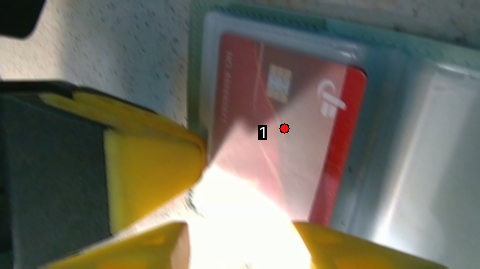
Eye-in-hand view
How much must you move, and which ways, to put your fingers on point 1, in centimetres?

right: 1.5 cm; up: 2.0 cm; forward: 2.8 cm

